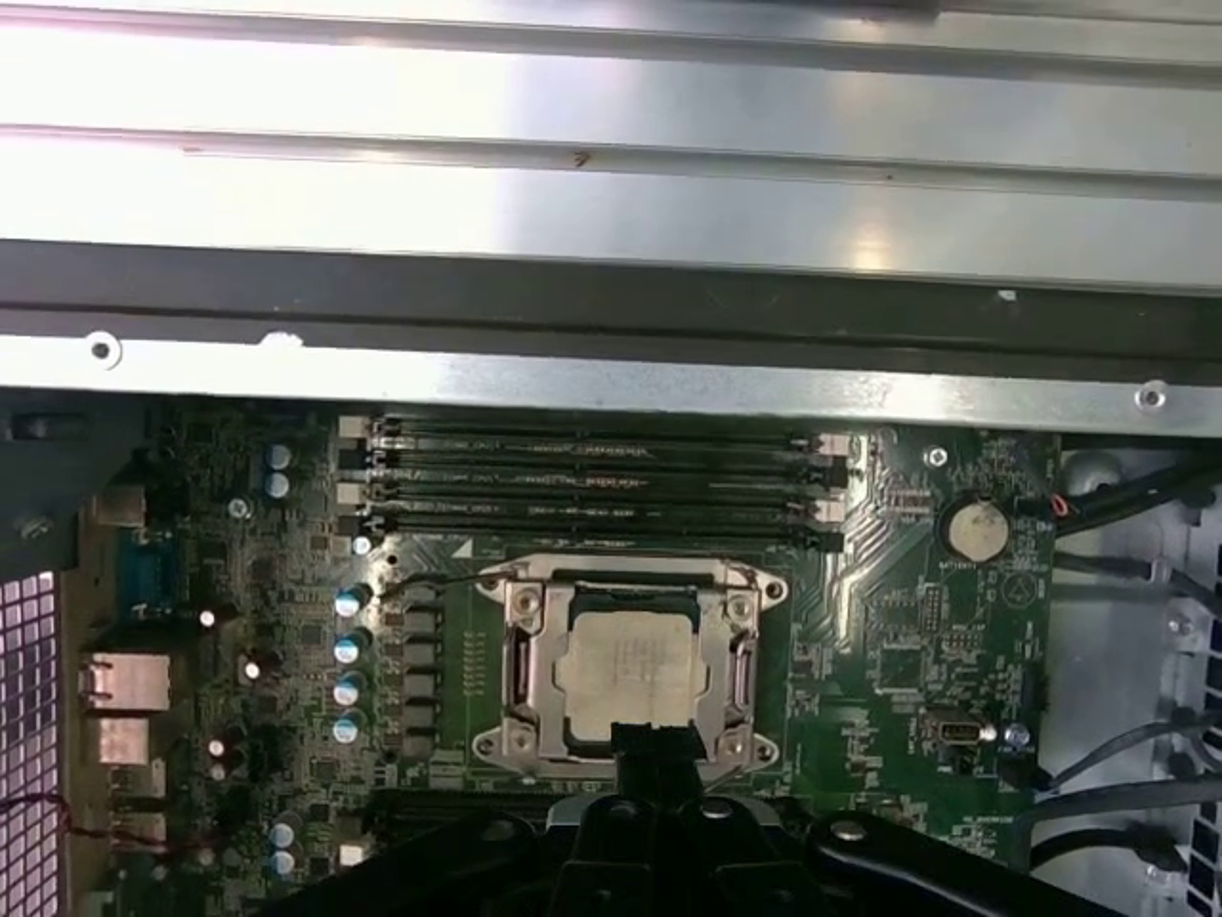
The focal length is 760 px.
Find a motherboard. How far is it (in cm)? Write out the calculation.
Location: (401, 616)
Opposite edges: (92, 654), (1040, 687)
Size in pixels = sqrt((1040 - 92)^2 + (687 - 654)^2) = 949 px
True size ≈ 30.4 cm
Depth = focal length * true size / size in pixels = 760 * 30.4 / 949 = 24.3 cm
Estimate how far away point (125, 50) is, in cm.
25.2
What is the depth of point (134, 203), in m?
0.256
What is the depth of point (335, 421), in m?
0.248
